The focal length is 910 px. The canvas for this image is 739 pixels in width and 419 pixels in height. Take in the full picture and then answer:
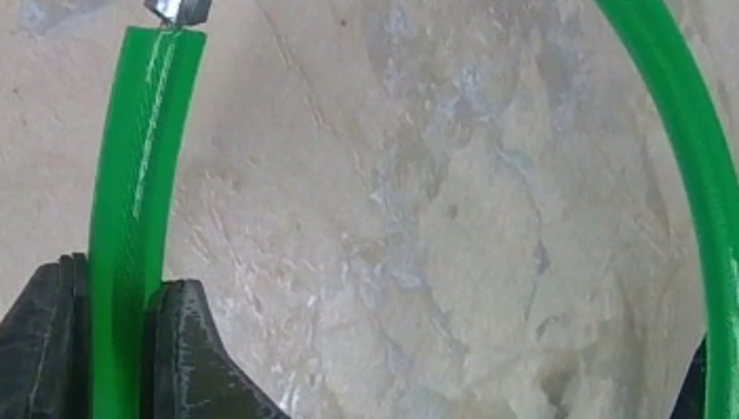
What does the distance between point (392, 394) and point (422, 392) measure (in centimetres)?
1.0

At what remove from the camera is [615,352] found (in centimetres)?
33.2

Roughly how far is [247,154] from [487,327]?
97 millimetres

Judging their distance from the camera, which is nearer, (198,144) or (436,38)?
(198,144)

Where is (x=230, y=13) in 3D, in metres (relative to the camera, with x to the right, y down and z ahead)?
(-0.041, -0.058, 0.266)

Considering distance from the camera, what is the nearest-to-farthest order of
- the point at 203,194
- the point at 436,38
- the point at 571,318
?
the point at 203,194
the point at 436,38
the point at 571,318

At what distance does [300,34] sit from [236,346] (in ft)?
0.313

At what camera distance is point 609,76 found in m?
0.339

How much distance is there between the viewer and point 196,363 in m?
0.099

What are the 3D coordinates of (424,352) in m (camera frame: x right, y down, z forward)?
(0.015, 0.044, 0.293)

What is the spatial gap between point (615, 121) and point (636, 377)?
0.087 metres

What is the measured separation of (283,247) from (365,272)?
28 millimetres

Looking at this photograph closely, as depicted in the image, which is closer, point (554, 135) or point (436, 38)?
point (436, 38)

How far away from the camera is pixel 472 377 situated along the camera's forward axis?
0.989ft

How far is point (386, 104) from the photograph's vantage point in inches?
11.48

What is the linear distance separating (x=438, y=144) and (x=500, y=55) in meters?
0.040

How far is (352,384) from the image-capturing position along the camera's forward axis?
280 mm

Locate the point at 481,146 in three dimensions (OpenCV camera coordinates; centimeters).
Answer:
(3.4, -2.1, 30.9)

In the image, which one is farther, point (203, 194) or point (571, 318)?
point (571, 318)

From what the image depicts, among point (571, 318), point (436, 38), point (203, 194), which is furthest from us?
point (571, 318)

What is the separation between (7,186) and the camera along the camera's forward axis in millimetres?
230

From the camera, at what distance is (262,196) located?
0.878ft

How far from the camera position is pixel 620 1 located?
19.8 cm
